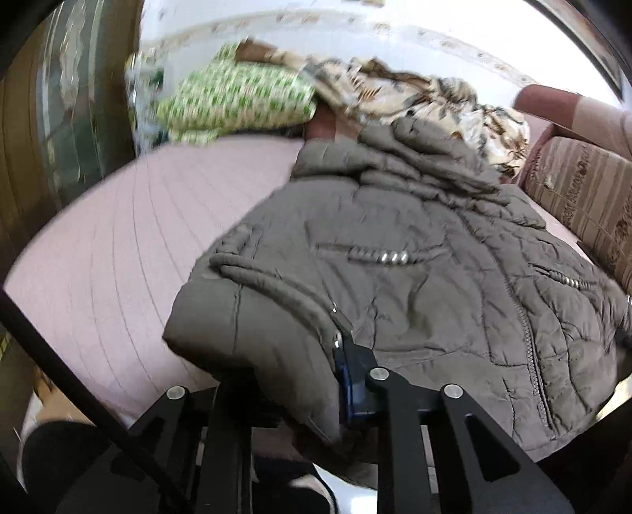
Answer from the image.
In this image, the depth of point x=141, y=214 is roughly 0.30 m.
The range from the camera to point x=166, y=318 is 0.17 m.
The distance from point x=166, y=318 to point x=141, y=214 is 0.23 m.
In this photo, of point x=451, y=289 and point x=500, y=242, the one closer to the camera is point x=451, y=289.
The distance of point x=500, y=242 from point x=515, y=293 is about 0.10 m.
The distance from the camera to point x=398, y=338 is 0.14 m.
The real-world distance between point x=352, y=166 and point x=451, y=289 is approximately 0.24 m.
Seen from the camera, point x=515, y=293 lies at a depth of 0.16 m.
